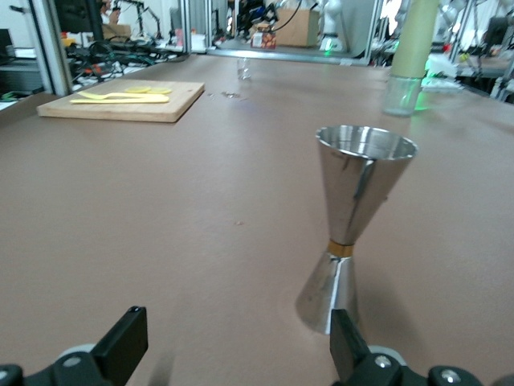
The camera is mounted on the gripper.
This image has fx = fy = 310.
### In the wrist camera image, what side-to-side and up-down translation aligns the tool tip with the metal jigger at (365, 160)?
[A] right 5.1 cm; up 8.0 cm [B] left 5.1 cm; down 8.0 cm [C] left 5.1 cm; up 8.0 cm [D] right 5.1 cm; down 8.0 cm
A

### What's the distance to the metal jigger from the camera position?
[A] 6.5 cm [B] 22.5 cm [C] 12.1 cm
C

